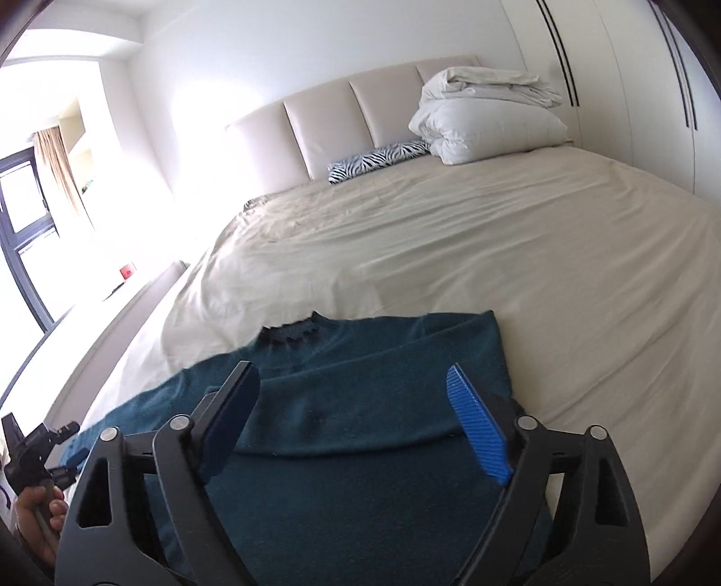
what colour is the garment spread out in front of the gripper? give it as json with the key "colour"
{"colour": "dark teal"}
Distance from camera to the spot at pixel (556, 293): does it exceed 56 centimetres? Format: JSON
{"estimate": false}
the cream sheet at pixel (495, 252) further than 20 centimetres from cam
Format: JSON
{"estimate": true}
What's the distance to the zebra-print cushion at pixel (378, 160) from the camera position? [centimetres] Format: JSON
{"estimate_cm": 141.0}
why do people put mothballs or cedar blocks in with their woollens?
to keep moths away
Next: the folded white duvet at pixel (486, 121) or the padded beige headboard at pixel (351, 117), which is closer to the camera? Format: JSON
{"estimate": "folded white duvet"}
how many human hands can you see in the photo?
just one hand
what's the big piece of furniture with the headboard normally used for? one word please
sleeping
